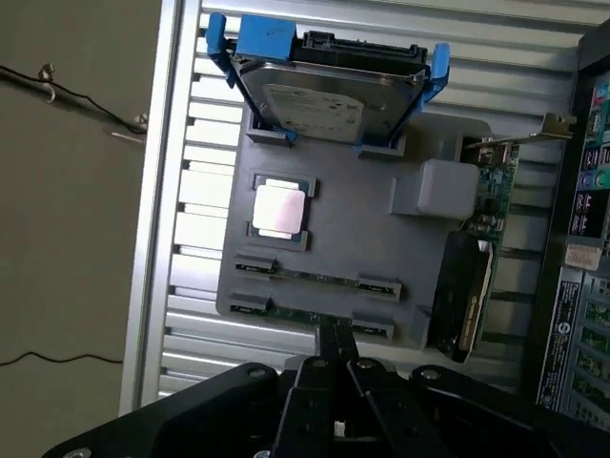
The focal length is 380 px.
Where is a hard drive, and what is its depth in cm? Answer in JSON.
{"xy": [325, 105], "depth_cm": 23.2}
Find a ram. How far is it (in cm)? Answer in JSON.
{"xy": [315, 277], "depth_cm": 33.2}
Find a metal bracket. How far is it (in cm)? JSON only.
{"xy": [555, 127], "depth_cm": 20.6}
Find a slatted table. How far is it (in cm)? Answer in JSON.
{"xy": [192, 277], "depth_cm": 35.7}
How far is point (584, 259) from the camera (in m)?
0.290
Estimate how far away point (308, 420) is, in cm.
7.9
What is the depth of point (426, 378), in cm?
10.2
